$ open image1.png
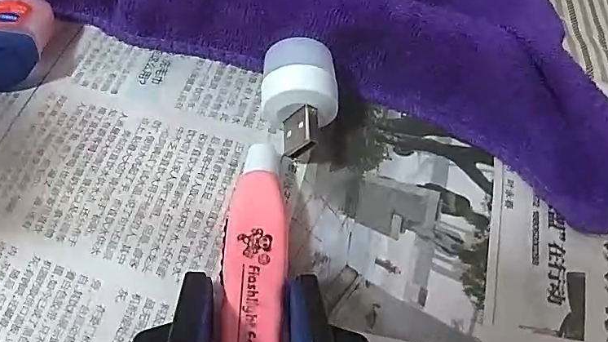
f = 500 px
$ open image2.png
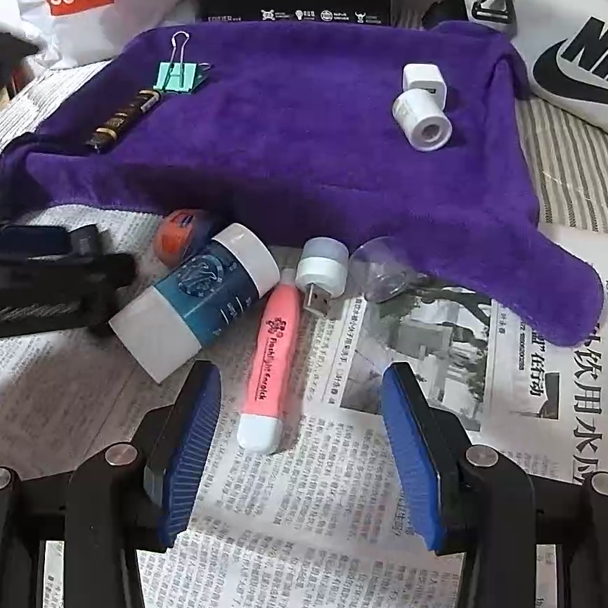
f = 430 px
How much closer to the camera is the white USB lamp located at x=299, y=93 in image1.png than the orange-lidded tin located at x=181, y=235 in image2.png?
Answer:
7.5 centimetres.
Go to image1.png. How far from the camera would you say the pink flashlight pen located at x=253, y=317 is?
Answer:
Around 11.3 centimetres.
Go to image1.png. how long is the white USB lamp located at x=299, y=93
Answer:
Around 3.4 centimetres.
